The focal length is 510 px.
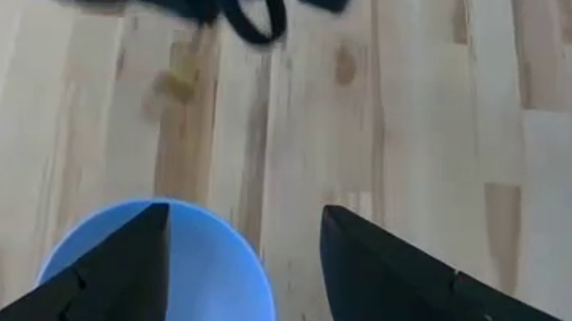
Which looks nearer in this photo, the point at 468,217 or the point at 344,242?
the point at 344,242

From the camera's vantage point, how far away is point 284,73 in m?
0.451

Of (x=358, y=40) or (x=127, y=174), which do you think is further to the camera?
(x=358, y=40)

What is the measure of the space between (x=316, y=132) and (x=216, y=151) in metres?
0.086

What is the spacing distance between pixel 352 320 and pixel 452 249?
0.365 metres

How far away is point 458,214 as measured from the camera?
0.445m

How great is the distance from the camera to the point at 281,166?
0.426 m

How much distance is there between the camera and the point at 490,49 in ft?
1.629

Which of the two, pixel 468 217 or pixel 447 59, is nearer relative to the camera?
pixel 468 217

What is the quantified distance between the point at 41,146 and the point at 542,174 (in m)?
0.420

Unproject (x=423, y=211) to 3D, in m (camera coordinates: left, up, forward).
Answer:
(-0.109, -0.041, 0.440)

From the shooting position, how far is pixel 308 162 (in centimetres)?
43.2

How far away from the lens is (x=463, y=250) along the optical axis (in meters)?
0.437

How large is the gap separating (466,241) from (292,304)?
5.99 inches

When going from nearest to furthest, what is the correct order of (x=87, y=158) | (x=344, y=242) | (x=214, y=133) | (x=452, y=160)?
(x=344, y=242), (x=87, y=158), (x=214, y=133), (x=452, y=160)

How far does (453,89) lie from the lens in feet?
1.568

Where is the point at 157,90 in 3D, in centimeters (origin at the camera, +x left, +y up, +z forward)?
(11.0, 5.9, 42.4)

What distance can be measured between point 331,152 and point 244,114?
3.12 inches

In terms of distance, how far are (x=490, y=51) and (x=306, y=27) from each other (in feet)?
0.559

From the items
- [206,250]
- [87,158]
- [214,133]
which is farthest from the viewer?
[214,133]

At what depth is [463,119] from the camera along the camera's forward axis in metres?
0.471

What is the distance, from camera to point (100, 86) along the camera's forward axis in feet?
1.361

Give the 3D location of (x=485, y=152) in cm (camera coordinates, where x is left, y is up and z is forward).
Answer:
(-16.7, 0.7, 46.6)
